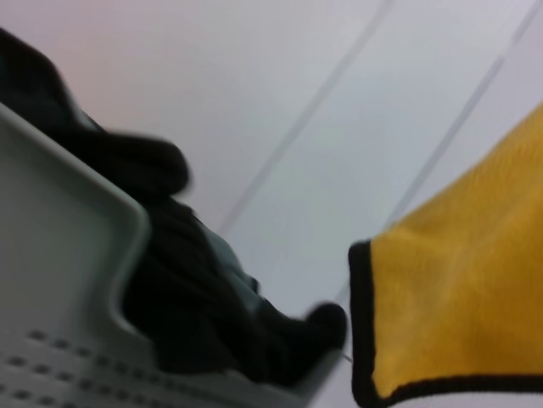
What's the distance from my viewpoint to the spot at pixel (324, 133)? 67.7 cm
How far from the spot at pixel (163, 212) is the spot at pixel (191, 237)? 1.4 cm
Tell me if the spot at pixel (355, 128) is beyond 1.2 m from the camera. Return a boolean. false
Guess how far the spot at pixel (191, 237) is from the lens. 19.2 cm
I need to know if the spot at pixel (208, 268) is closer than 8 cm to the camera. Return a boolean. false
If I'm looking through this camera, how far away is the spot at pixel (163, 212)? 19.1 cm
